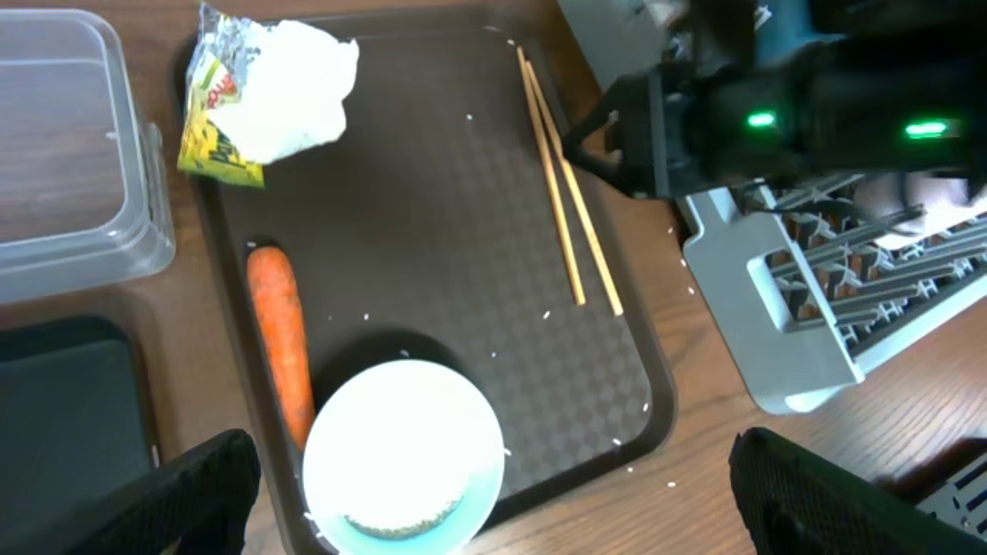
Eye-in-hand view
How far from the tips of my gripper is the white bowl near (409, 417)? 25.1 centimeters.
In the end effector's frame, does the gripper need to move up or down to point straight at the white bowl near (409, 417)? Down.
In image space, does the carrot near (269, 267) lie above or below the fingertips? Above.
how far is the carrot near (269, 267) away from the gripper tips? 27.4 centimeters.
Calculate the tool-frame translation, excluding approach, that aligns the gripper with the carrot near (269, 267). Left by 14.7 centimeters; down by 6.4 centimeters.
